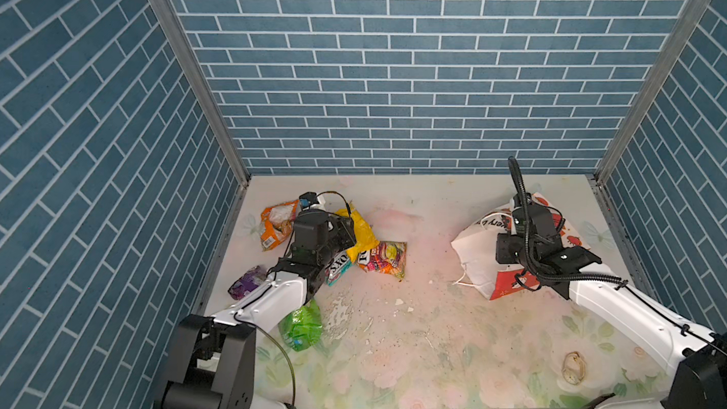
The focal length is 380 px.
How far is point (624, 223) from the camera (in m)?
1.179
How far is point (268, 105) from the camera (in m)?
1.090
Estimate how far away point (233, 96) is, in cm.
106.3
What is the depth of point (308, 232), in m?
0.684
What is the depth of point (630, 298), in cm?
52.1
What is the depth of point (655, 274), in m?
1.019
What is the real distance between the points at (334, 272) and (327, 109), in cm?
47.4
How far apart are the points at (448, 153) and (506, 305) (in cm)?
51.5
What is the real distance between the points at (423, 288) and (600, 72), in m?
0.741
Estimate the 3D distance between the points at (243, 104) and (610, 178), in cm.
117.6
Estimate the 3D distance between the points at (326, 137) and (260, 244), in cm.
37.8
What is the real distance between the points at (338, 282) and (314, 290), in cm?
31.1
